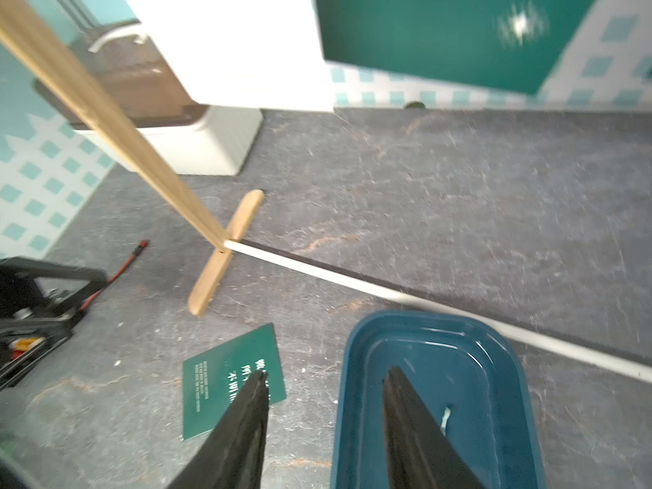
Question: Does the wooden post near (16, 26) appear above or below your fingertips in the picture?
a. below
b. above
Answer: b.

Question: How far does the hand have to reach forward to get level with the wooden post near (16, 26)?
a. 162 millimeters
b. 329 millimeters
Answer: a.

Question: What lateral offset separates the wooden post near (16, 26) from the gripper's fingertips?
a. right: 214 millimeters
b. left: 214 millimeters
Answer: b.

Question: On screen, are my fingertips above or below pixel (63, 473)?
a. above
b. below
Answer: a.

